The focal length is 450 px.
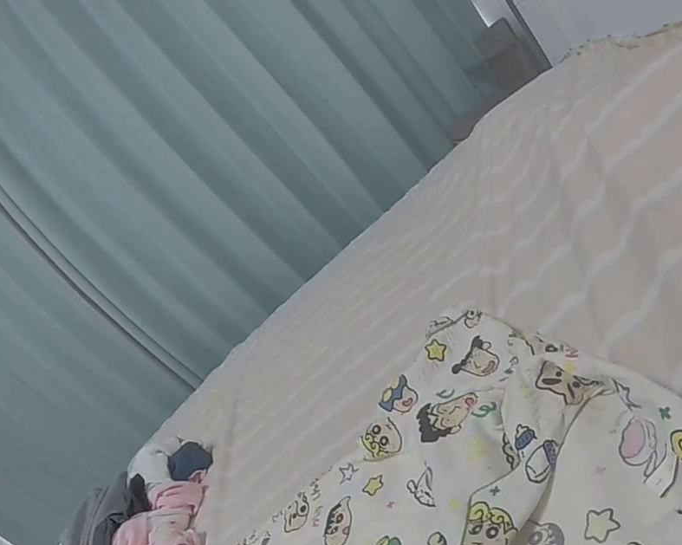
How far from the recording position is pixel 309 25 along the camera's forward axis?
1.561 m

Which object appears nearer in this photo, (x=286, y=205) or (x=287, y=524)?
(x=287, y=524)

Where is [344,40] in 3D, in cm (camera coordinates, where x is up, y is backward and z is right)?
(82.2, -160.3, -3.1)

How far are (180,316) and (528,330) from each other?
1.630 metres

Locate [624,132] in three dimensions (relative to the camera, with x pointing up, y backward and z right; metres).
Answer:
(0.168, -0.420, 0.291)

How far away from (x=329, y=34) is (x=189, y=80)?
0.499 metres

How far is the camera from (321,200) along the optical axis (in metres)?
1.713

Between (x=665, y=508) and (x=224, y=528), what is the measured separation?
2.010 ft

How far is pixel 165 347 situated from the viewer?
6.058 feet

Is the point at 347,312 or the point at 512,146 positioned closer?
the point at 512,146

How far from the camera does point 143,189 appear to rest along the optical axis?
1.693 m

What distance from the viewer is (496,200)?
66.1 centimetres

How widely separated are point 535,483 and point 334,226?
1524 mm

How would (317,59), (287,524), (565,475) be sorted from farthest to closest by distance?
1. (317,59)
2. (287,524)
3. (565,475)

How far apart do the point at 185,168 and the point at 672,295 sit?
166.4 cm

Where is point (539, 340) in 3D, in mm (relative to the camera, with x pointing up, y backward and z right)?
(-55, -345, 162)

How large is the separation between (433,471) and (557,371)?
12.5 centimetres

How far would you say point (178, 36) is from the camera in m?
1.560

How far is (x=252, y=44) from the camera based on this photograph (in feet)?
5.160

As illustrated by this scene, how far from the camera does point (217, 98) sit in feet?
5.303

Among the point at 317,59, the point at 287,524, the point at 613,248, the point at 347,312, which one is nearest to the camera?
the point at 613,248

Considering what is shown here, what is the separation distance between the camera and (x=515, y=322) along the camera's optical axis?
424 millimetres

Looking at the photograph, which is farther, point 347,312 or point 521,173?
point 347,312
